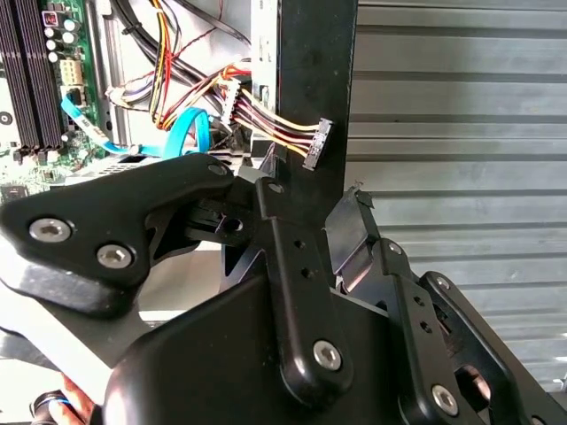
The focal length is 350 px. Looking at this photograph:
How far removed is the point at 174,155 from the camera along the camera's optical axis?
160mm

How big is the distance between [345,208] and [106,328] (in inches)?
4.24

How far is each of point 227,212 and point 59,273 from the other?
54 mm

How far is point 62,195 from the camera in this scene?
0.074m

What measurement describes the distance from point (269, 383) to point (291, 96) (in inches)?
5.39

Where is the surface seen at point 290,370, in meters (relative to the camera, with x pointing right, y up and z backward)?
(0.001, -0.029, -0.063)

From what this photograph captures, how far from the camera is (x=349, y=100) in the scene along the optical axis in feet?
0.562

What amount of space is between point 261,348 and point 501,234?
422 mm

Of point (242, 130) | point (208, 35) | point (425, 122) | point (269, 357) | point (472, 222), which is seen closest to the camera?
point (269, 357)

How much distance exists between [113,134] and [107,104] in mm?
27

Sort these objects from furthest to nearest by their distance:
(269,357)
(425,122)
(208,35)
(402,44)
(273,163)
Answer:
1. (425,122)
2. (402,44)
3. (208,35)
4. (273,163)
5. (269,357)

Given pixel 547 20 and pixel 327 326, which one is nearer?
pixel 327 326

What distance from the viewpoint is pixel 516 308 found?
1.434 feet

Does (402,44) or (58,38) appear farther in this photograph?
(402,44)

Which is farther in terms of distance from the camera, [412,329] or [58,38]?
[58,38]

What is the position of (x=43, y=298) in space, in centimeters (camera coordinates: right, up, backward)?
(-4.3, -1.6, -6.2)

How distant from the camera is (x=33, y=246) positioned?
6.1cm

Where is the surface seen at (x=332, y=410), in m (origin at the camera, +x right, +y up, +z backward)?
(0.009, -0.036, -0.063)

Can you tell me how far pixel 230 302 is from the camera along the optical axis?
0.073 meters

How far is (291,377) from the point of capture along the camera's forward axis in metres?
0.062

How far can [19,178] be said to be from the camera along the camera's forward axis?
0.326m

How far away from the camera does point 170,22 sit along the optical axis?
0.950 feet

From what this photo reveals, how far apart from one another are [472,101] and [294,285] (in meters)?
0.354
